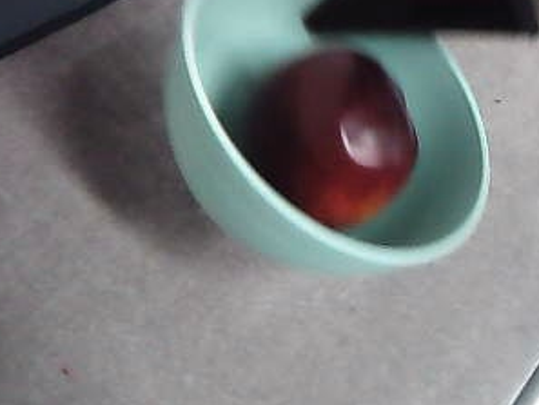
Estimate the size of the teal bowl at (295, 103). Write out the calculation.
Actual size ~ 12.3 cm
Endpoints: (184, 3), (455, 247)
Apparent size = sqrt((455 - 184)**2 + (247 - 3)**2) = 365 px
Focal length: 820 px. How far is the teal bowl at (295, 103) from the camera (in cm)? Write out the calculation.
Distance from the camera = focal length * actual size / apparent size = 820 * 12.3 / 365 = 27.6 cm
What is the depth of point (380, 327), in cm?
36.9
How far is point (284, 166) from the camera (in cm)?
29.6
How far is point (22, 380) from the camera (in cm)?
29.0
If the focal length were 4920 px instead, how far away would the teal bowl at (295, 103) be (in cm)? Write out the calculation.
Distance from the camera = focal length * actual size / apparent size = 4920 * 12.3 / 365 = 165.8 cm
